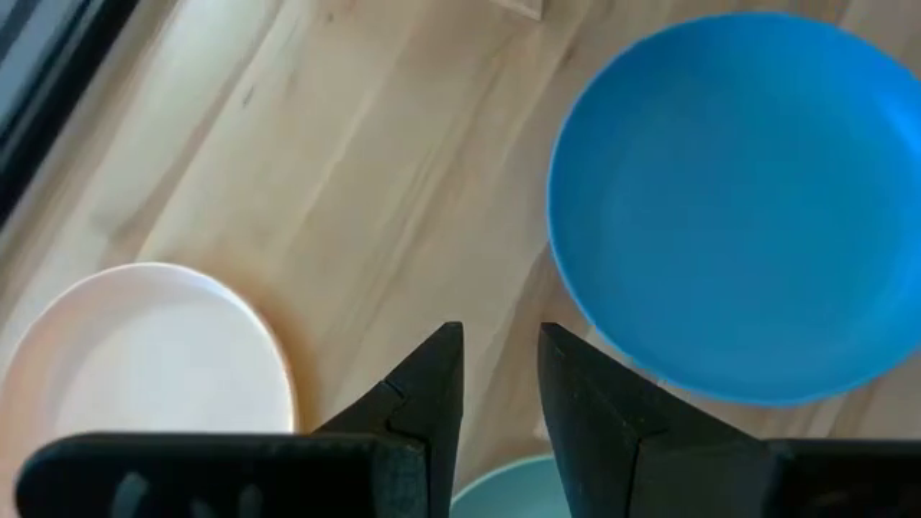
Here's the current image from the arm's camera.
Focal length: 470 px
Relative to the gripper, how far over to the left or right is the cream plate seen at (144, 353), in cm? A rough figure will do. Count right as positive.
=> -21
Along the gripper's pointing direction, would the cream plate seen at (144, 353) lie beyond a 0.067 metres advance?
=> yes
